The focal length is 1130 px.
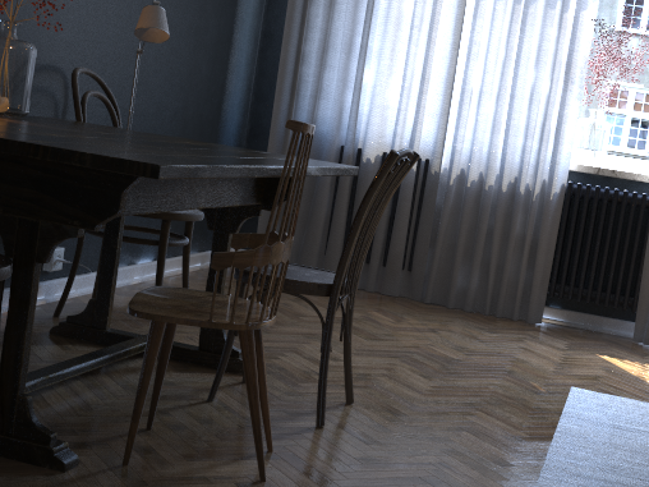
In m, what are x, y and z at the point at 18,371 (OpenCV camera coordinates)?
(-0.69, 0.29, 2.58)

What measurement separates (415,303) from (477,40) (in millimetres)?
1379

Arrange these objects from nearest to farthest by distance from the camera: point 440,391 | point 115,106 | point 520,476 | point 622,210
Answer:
point 520,476 → point 440,391 → point 115,106 → point 622,210

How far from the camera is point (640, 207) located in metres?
5.60

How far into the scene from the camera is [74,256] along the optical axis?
420 cm

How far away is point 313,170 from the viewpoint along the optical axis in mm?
3294

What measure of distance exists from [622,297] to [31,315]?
12.5ft

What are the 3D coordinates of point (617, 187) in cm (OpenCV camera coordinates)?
(150, -29, 577)

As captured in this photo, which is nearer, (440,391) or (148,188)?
(148,188)

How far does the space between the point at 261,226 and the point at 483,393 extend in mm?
2396

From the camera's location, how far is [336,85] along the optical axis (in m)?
5.96

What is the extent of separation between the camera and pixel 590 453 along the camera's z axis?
11.1ft

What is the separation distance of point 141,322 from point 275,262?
1791 mm

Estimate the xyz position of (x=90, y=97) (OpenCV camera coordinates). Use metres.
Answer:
(-0.94, -0.58, 4.54)

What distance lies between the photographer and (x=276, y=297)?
271 centimetres

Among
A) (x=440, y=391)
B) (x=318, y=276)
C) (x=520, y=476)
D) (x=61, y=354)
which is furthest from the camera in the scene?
(x=440, y=391)

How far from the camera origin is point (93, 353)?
345cm

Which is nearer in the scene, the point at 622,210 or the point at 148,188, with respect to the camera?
the point at 148,188

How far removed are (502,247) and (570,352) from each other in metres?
0.87

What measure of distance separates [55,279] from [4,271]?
6.98 feet

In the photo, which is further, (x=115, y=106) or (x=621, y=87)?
(x=621, y=87)

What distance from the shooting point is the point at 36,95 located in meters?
4.15

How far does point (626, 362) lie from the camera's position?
16.5 feet
